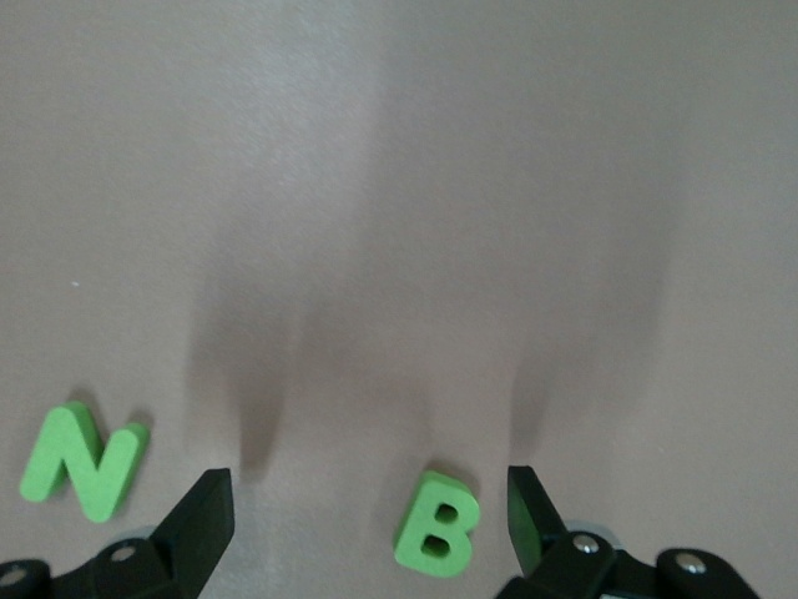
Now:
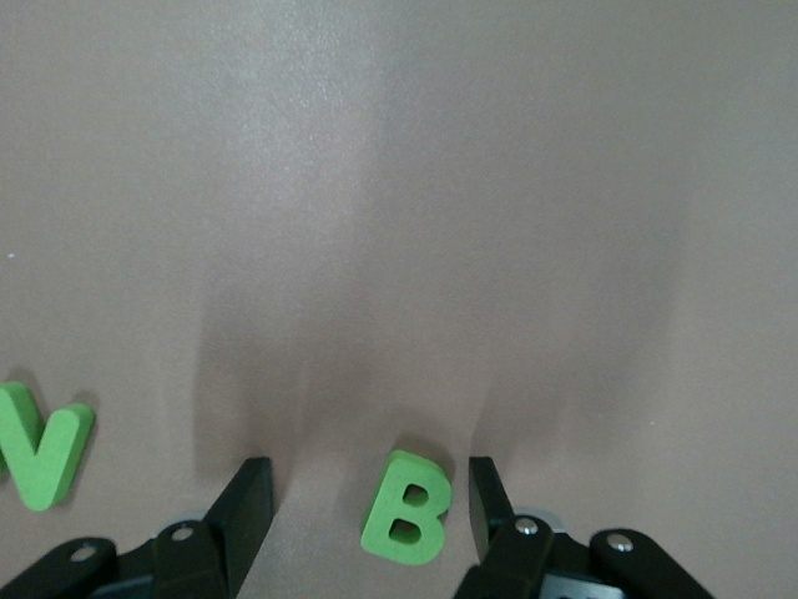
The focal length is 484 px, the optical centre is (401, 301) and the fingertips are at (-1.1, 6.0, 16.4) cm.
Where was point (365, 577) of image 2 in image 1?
[398, 588]
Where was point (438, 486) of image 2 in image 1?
[466, 505]
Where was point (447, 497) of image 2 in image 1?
[474, 515]
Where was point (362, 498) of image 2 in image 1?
[394, 512]
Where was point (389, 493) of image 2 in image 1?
[422, 511]
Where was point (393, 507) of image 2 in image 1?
[425, 524]
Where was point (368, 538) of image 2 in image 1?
[401, 552]
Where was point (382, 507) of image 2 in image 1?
[414, 524]
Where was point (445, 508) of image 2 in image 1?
[473, 525]
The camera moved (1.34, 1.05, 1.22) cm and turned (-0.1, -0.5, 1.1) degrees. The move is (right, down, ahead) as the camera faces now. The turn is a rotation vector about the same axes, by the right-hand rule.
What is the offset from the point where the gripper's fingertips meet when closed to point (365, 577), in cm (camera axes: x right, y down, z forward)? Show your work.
In image 1: (398, 588)
Lens distortion: small
Without the rotation = (398, 588) rotated by (0.1, 0.5, -1.1) degrees = (408, 587)
Parallax in x = 408 - 365 = 43 px
Pixels from centre = 408 - 401 = 7 px
Depth = (focal length × move right - pixels from centre × move ahead) / parallax = (484 × 1.34 - 7 × 1.22) / 43 = (648.56 - 8.54) / 43 = 640.02 / 43 = 14.9 cm
Right of the camera = (x - centre x) × depth / focal length = (365 - 401) × 14.9 / 484 = -1.1 cm
Down from the camera = (y - centre y) × depth / focal length = (577 - 301) × 14.9 / 484 = 8.5 cm
From the fingertips = (right, down, depth) - fingertips = (-1.1, 8.5, 14.9) - (-1.1, 6.0, 16.4) = (0.0, 2.5, -1.5) cm
If I closed now, would that point be between the fingertips? no
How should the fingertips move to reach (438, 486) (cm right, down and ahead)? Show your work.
In image 1: (466, 505)
Lens distortion: small
Without the rotation = (466, 505) rotated by (0.1, 0.5, -1.1) degrees = (474, 503)
Parallax in x = 474 - 438 = 36 px
Pixels from centre = 474 - 401 = 73 px
Depth = (focal length × move right - pixels from centre × move ahead) / parallax = (484 × 1.34 - 73 × 1.22) / 36 = (648.56 - 89.06) / 36 = 559.5 / 36 = 15.5 cm
Right of the camera = (x - centre x) × depth / focal length = (438 - 401) × 15.5 / 484 = 1.2 cm
Down from the camera = (y - centre y) × depth / focal length = (486 - 301) × 15.5 / 484 = 5.9 cm
From the fingertips = (right, down, depth) - fingertips = (1.2, 5.9, 15.5) - (-1.1, 6.0, 16.4) = (2.3, -0.1, -0.9) cm
If I closed now, would that point be between the fingertips? maybe
